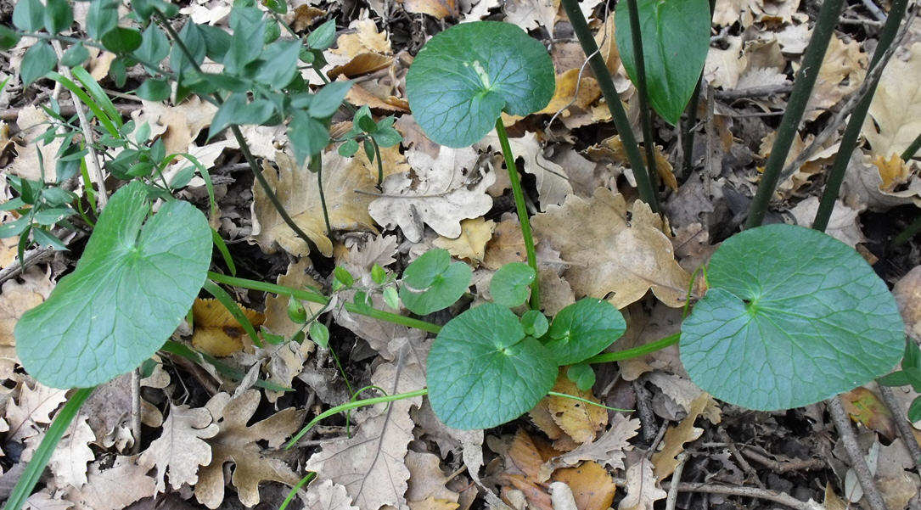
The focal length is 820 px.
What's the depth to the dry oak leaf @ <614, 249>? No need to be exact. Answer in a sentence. The depth is 411 millimeters.
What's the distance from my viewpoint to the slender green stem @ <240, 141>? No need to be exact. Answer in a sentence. It's about 351 millimeters away.
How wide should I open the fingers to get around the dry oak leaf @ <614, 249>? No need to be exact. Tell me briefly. 53 millimeters, roughly.
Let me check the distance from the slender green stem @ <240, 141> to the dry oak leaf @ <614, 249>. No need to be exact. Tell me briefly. About 187 millimeters.
